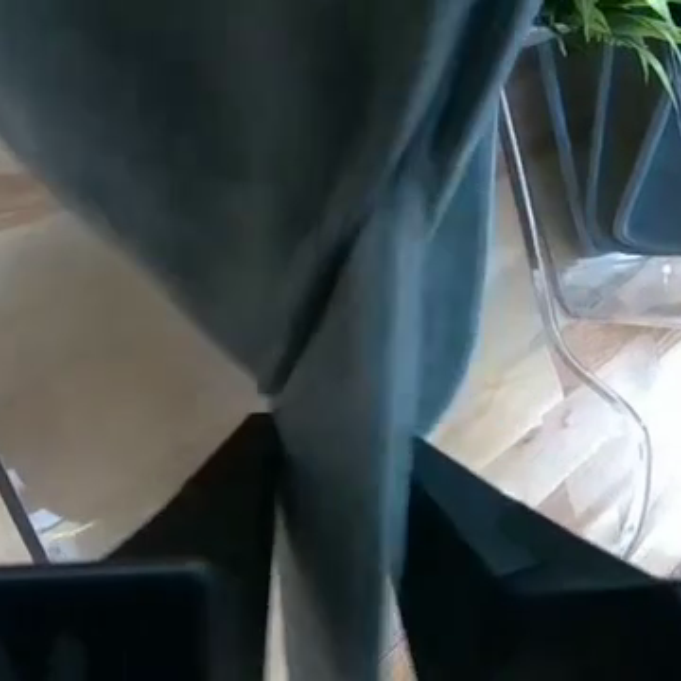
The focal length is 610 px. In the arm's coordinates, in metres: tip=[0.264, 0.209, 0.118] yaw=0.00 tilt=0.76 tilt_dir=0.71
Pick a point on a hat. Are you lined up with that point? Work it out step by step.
Hat: pixel (335, 379)
Spot straight below the gripper: (115, 437)
Offset right in the picture ≈ -0.017 m, ignoring height (the point only appears right of the landing spot because of the viewpoint)
Offset up in the picture ≈ 0.012 m
Picture right, in the arm's axes = (cos(yaw), sin(yaw)) = (cos(0.00), sin(0.00)) = (1.000, 0.000)
Picture up, in the arm's axes = (-sin(yaw), cos(yaw)) = (0.000, 1.000)
Move = offset right * picture right + offset up * picture up = -0.017 * (1.000, 0.000) + 0.012 * (0.000, 1.000) = (-0.017, 0.012) m
Target = tip + move = (0.264, 0.209) + (-0.017, 0.012) = (0.247, 0.221) m
Length of the move = sqrt((-0.017)^2 + 0.012^2) = 0.021 m
Lined up (within 0.02 m)? 0.021 >= 0.02, so no
